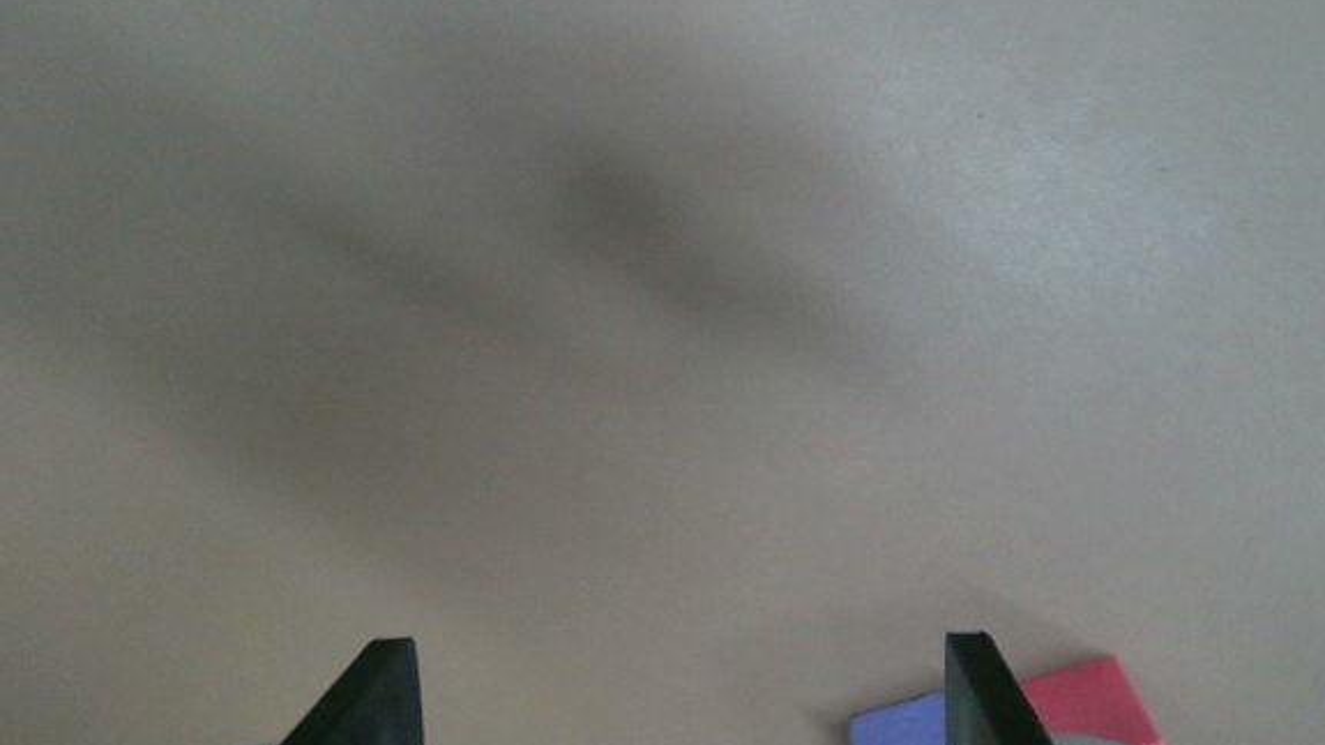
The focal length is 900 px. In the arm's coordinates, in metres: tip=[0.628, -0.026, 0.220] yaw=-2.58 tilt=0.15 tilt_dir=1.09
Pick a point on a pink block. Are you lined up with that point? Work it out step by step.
Pink block: pixel (1088, 700)
Spot straight below the gripper: (778, 365)
Offset right in the image ≈ 0.128 m
Offset up in the image ≈ -0.134 m
Image right, in the arm's axes = (cos(yaw), sin(yaw)) = (cos(-2.58), sin(-2.58)) = (-0.846, -0.533)
Image up, in the arm's axes = (-sin(yaw), cos(yaw)) = (0.533, -0.846)
Move = offset right · image right + offset up · image up = 0.128 · (-0.846, -0.533) + (-0.134) · (0.533, -0.846) = (-0.180, 0.045) m
New position = tip + move = (0.628, -0.026) + (-0.180, 0.045) = (0.448, 0.019) m
Length of the move = √((-0.180)² + 0.045²) = 0.186 m
Lined up (within 0.02 m)? 0.186 ≥ 0.02, so no
